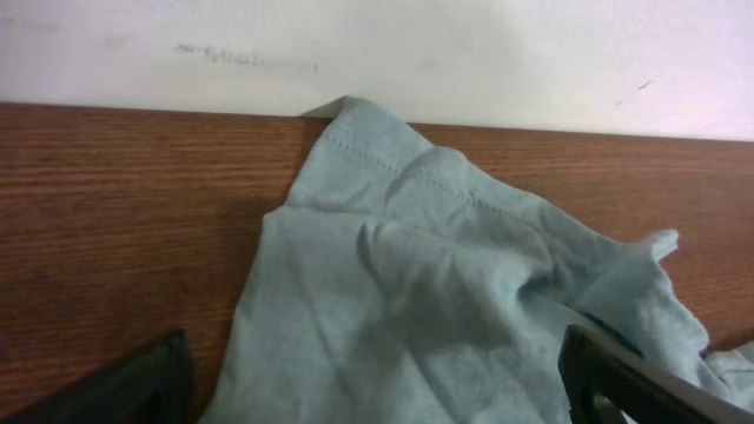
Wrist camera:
The grey garment at column 428, row 275 lies roughly 0.041 m from the fingertips.
